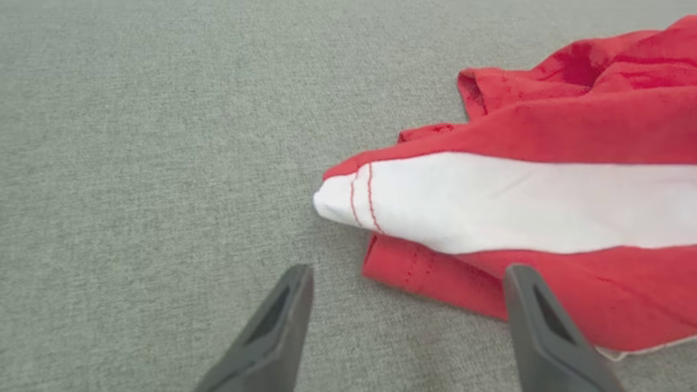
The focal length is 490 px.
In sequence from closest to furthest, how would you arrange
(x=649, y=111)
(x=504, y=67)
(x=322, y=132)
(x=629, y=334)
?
(x=629, y=334)
(x=649, y=111)
(x=322, y=132)
(x=504, y=67)

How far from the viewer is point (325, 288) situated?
5.81 inches

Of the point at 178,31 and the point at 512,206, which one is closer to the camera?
the point at 512,206

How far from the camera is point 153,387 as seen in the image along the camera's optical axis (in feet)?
0.42

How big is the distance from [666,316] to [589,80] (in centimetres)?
12.2

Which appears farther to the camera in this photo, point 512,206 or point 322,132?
point 322,132

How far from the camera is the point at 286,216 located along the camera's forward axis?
0.545ft

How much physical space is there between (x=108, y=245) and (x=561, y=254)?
13.6 cm

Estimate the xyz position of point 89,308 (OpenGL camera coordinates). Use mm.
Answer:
(-73, -32, -142)

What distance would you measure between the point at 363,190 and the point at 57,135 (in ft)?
0.42

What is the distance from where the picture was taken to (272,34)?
257 mm

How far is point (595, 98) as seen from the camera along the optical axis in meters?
0.15

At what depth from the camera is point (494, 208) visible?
0.446 feet

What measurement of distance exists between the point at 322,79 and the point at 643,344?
0.543 feet

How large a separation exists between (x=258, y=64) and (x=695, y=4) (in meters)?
0.34

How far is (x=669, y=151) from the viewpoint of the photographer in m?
0.15

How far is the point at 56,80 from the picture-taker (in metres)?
0.22

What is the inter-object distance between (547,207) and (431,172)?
36 mm

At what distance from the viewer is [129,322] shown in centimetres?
13.9

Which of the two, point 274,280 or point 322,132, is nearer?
point 274,280

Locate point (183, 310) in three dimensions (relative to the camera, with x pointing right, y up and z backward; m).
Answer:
(-0.047, -0.033, -0.142)

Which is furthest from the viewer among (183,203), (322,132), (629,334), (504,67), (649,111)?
(504,67)

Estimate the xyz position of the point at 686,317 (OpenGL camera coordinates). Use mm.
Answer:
(94, -34, -124)
